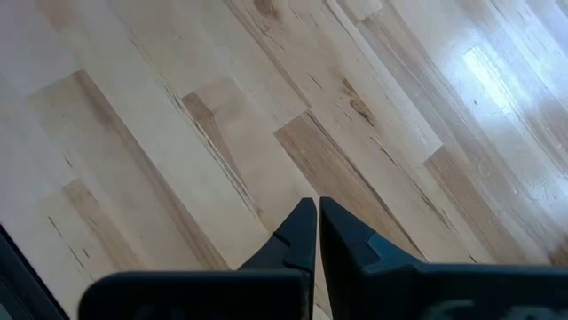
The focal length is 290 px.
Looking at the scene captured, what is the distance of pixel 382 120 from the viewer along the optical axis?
10.45 inches

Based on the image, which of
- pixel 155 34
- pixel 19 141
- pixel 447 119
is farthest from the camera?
pixel 447 119

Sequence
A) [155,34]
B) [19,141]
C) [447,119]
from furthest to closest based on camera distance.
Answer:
[447,119]
[155,34]
[19,141]

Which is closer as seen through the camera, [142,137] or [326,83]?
[142,137]

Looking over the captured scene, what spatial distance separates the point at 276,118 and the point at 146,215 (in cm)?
12.2

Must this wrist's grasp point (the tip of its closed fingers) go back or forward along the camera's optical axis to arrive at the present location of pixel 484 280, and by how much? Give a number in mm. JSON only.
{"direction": "back", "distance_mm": 73}

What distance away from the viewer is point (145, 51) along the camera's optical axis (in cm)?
22.5

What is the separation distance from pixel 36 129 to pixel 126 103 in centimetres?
5.9

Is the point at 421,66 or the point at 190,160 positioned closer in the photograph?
the point at 190,160

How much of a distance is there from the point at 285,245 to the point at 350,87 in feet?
0.726

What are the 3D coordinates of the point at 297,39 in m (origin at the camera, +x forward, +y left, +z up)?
(0.260, -0.007, 0.109)

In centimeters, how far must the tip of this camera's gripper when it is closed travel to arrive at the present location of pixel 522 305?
7.5

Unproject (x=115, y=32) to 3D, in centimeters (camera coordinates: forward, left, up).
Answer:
(22.2, 13.5, 9.9)

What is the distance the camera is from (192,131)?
0.727 feet

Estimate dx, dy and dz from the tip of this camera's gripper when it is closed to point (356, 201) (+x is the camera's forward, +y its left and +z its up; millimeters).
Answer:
(134, -45, -16)

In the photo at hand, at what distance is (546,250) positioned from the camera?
0.927 ft

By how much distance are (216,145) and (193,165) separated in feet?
0.076

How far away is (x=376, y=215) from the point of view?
0.246m

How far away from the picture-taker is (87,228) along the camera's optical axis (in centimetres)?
19.2

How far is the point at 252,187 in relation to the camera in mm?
224

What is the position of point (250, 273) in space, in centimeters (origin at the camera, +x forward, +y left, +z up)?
(3.6, 0.5, -1.4)

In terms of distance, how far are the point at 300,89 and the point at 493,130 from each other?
8.19 inches

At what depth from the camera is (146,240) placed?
199 millimetres

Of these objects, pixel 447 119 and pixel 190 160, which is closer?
pixel 190 160

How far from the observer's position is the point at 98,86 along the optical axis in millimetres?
211

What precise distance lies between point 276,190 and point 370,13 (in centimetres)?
20.1

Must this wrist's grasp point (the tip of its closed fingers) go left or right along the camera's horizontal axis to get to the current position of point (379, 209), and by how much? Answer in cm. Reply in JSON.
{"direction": "right", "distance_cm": 6.6}
